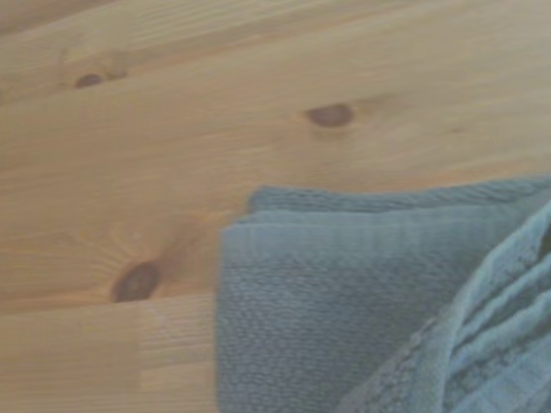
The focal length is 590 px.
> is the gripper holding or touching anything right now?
No gripper is visible in the photo, so I can't see it holding or touching anything.
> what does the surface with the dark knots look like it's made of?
It looks like light, pine-like wood.
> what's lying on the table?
A folded grey-blue cloth, probably a towel, is lying on it.
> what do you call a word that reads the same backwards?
A palindrome
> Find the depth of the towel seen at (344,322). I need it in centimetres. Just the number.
25.0
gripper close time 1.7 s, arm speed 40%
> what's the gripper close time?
The gripper close time is 1.7 s.
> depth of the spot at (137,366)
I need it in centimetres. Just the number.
30.6
